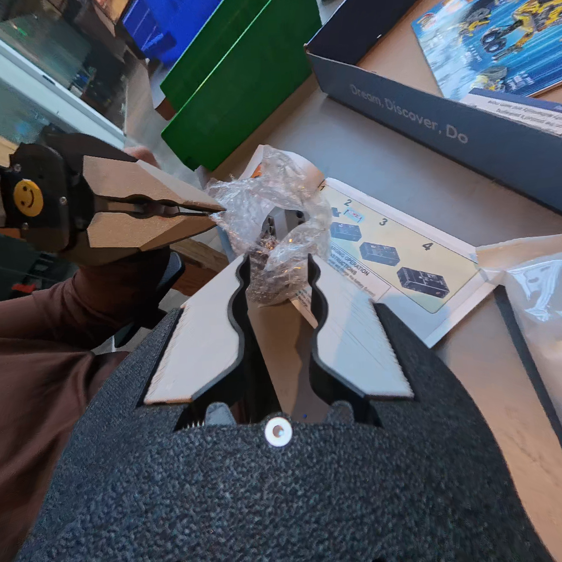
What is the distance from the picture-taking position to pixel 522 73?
0.192 meters

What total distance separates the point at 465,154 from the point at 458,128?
0.023 metres

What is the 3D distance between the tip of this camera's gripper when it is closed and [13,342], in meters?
0.404

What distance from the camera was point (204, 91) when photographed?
0.336 metres

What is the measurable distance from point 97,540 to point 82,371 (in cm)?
37.3

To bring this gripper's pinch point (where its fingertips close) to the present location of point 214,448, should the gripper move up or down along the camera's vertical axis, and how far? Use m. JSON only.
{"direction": "down", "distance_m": 0.049}

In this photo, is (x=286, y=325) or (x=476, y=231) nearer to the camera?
(x=476, y=231)

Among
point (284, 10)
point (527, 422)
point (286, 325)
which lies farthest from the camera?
point (284, 10)

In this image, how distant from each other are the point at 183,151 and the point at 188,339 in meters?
0.418

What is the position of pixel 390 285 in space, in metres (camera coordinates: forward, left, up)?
(0.199, -0.092, -0.004)

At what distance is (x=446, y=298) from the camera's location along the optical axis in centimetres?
17.4

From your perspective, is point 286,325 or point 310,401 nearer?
point 310,401

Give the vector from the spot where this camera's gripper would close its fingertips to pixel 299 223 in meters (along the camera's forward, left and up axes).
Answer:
(0.002, -0.013, 0.024)

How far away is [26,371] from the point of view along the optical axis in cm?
29.6

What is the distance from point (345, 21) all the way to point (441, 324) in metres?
0.356

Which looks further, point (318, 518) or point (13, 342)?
point (13, 342)

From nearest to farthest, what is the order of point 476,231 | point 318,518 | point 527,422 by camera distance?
point 318,518 < point 527,422 < point 476,231

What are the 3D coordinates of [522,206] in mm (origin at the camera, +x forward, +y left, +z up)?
(168, -172, 53)

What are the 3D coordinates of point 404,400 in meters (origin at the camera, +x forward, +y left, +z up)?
(0.062, -0.033, -0.032)

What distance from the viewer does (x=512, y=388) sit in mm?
142

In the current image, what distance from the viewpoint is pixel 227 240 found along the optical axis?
0.350 m

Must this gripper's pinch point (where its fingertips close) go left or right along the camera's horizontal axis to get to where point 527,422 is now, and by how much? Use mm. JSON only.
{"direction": "right", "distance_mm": 142}

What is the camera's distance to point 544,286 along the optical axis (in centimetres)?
12.8

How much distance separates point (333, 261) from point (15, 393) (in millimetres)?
393

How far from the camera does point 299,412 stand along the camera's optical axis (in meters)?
0.211

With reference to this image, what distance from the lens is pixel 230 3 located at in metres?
0.410

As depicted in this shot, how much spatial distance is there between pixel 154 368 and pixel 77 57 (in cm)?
743.7
